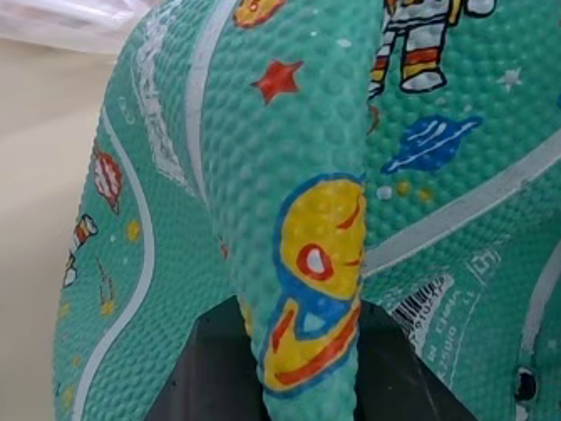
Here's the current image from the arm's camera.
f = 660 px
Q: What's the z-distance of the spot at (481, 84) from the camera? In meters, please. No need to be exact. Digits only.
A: 0.10
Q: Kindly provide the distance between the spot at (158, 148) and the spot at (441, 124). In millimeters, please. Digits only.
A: 44
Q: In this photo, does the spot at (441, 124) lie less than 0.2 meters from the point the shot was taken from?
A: Yes.
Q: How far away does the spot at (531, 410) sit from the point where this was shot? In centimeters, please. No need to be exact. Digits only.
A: 14
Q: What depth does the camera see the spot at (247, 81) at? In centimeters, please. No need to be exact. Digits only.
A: 7
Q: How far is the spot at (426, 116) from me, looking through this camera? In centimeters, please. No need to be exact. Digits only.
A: 10
